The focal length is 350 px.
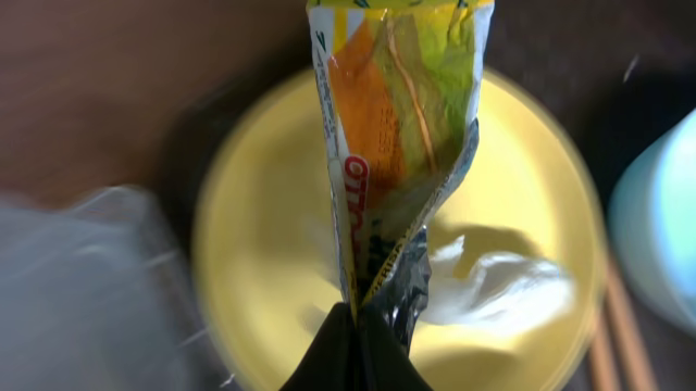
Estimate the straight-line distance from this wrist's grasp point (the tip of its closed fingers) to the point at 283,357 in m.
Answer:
0.10

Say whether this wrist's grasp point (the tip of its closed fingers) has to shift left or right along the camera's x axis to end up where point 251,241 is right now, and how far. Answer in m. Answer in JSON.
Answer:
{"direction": "left", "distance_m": 0.051}

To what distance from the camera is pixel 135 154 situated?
0.690 ft

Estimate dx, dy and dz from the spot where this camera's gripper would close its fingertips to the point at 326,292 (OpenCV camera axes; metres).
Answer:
(-0.012, 0.018, 0.092)

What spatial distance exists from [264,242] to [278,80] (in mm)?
97

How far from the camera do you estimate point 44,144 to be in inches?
8.50

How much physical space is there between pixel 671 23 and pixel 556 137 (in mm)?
113

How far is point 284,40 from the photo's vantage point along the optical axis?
217mm

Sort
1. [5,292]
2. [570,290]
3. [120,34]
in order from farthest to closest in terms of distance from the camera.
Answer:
[120,34]
[5,292]
[570,290]

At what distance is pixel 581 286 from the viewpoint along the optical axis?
0.578ft

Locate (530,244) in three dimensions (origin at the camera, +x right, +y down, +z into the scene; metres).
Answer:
(0.093, 0.025, 0.182)

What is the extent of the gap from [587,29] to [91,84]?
1.004 feet

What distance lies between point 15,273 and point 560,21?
1.146ft

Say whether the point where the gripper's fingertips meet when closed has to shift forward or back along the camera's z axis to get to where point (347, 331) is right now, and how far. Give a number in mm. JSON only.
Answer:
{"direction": "back", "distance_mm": 19}

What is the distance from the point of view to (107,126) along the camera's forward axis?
0.21 m

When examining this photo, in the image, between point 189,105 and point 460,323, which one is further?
point 189,105

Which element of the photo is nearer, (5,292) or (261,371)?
(261,371)

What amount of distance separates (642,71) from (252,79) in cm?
22.7

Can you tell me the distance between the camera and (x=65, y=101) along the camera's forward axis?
220 mm

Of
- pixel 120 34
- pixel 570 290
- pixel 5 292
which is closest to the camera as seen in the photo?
pixel 570 290

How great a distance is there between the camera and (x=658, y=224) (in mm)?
139

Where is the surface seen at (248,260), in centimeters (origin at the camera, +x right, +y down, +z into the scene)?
(-5.4, 3.4, 18.5)

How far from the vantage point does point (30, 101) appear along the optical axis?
22.2 centimetres

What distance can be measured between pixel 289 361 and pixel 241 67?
170 mm

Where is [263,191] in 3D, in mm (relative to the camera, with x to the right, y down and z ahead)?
(-47, -2, 193)

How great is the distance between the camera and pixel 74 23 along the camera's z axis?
230mm

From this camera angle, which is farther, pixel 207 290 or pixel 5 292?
pixel 5 292
